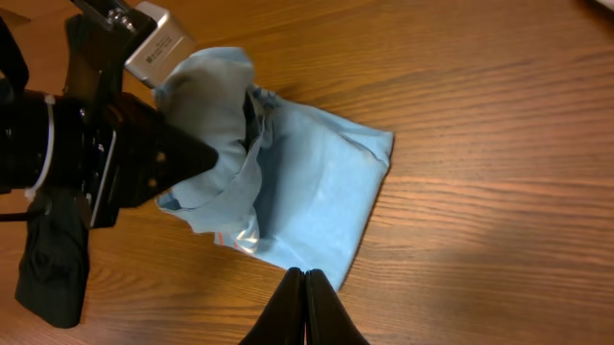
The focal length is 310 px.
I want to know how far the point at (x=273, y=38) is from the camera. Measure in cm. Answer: 44.0 cm
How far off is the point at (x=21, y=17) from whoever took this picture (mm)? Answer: 776 mm
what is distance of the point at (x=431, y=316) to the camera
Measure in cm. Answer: 30.7 cm
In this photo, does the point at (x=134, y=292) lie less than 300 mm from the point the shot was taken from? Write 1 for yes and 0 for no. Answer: 0
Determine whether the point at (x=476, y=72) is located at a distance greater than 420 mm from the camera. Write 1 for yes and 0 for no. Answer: 0
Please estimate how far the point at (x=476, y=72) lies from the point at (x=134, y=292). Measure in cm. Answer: 55.4 cm
